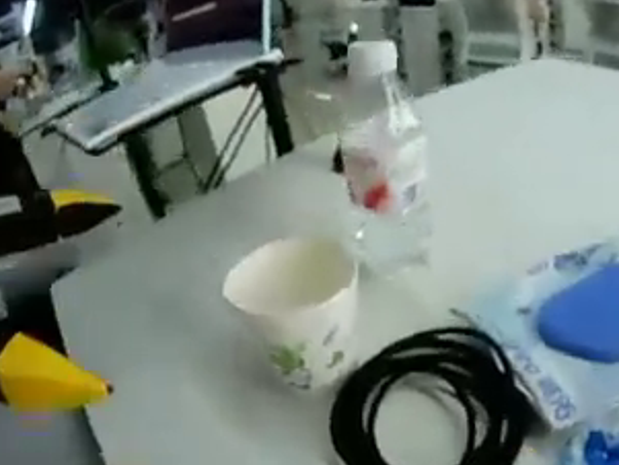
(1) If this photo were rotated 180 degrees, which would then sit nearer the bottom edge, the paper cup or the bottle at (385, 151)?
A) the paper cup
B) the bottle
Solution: B
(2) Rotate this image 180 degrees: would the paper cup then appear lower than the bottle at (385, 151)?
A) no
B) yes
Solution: A
